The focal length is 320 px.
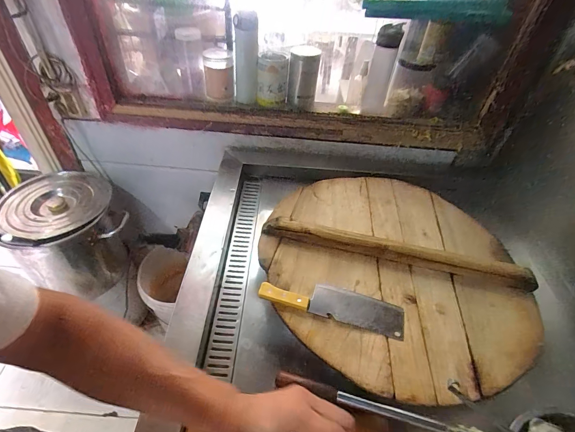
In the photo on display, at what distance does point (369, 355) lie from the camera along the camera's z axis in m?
0.540

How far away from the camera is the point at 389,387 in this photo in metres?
0.505

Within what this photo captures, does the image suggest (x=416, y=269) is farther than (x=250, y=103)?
No

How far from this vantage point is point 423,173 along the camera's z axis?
1012 millimetres

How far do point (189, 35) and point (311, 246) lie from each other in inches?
26.94

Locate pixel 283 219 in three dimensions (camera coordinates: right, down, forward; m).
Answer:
(-0.009, 0.008, 0.704)

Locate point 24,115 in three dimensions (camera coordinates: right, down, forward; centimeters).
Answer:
(-83.7, -31.8, 98.8)

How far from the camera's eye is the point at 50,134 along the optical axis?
100.5 centimetres

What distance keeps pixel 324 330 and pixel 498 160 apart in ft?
2.440

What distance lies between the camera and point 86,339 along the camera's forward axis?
1.017ft

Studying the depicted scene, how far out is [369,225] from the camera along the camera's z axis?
784mm

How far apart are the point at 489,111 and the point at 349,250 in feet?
1.897

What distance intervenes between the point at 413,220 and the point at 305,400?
23.57 inches

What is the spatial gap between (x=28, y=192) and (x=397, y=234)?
1.126 meters

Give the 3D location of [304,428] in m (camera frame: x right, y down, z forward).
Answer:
(0.014, 0.179, 0.266)

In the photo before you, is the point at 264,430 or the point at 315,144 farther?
the point at 315,144

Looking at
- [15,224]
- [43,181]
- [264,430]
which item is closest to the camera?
[264,430]

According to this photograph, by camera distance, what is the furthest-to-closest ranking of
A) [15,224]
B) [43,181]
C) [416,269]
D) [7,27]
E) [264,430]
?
[43,181] → [15,224] → [7,27] → [416,269] → [264,430]

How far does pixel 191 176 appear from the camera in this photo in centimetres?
107.9

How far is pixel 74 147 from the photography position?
3.403 ft

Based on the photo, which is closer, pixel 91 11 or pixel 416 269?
pixel 416 269

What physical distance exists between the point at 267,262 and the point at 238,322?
13.1 centimetres

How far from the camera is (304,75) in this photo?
3.044ft
